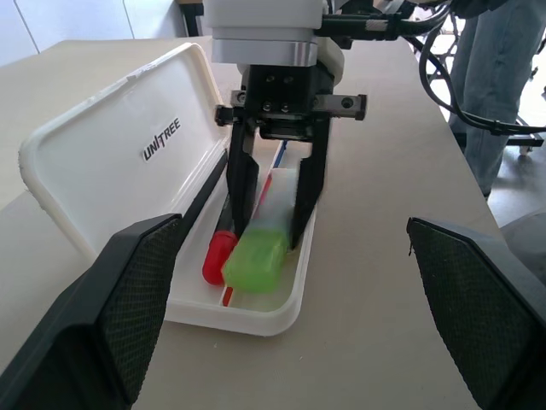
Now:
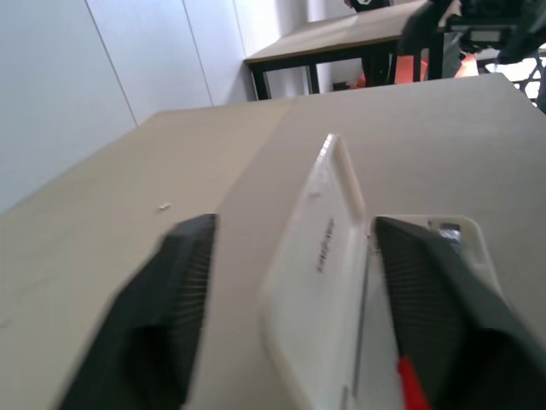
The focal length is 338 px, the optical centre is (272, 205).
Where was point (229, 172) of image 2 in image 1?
hidden
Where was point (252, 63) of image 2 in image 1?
[184, 4]
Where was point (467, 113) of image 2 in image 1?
[364, 56]
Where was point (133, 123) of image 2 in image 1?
[34, 50]
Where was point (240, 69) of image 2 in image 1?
[170, 8]
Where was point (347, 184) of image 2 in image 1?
[207, 89]
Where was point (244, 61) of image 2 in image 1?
[175, 1]
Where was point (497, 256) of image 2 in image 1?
[337, 162]
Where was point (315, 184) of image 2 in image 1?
[148, 70]
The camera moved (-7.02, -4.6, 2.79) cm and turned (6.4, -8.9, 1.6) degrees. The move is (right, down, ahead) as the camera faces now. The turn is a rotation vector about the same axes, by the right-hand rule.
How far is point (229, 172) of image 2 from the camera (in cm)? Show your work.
Match in image 1: hidden, so can't triangulate
Depth ~ 48.3 cm
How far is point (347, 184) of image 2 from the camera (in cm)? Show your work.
Match in image 1: (207, 89)
Lens distortion: small
Corrected for the turn = (207, 89) rotated by (-6.4, 8.9, -1.6) degrees = (259, 133)
Disparity in x = 259 - 347 = -88 px
Pixels from centre = 259 - 272 = -13 px
Depth = (focal length * move right - pixels from centre * move ahead) / disparity = (338 * (-7.02) - (-13) * 2.79) / (-88) = (-2372.76 - (-36.27)) / (-88) = -2336.49 / (-88) = 26.6 cm
